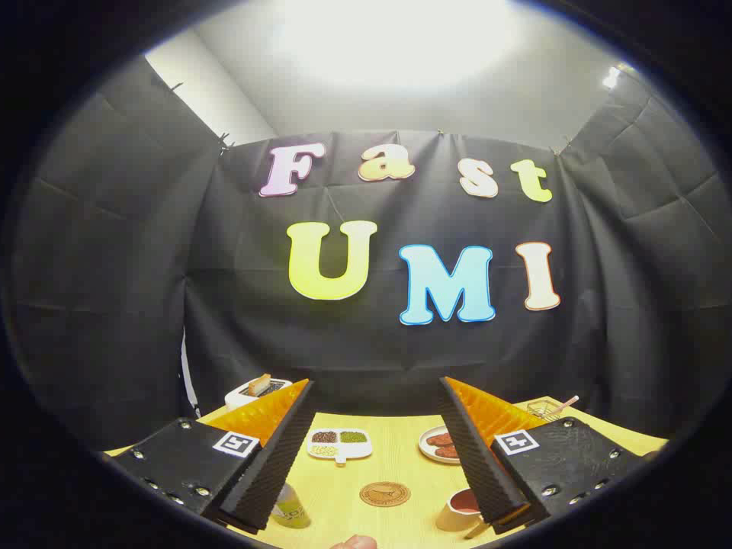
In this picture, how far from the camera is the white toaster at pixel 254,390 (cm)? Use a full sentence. The range from the camera to the white toaster at pixel 254,390 is 48.1cm.
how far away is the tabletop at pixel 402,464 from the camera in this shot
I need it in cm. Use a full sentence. Along the camera's viewing axis, the tabletop at pixel 402,464 is 37.2cm out.
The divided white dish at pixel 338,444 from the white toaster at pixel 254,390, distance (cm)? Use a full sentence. The distance separating the divided white dish at pixel 338,444 and the white toaster at pixel 254,390 is roughly 24.9cm.
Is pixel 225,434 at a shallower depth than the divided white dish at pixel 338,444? yes
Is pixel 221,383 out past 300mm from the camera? yes
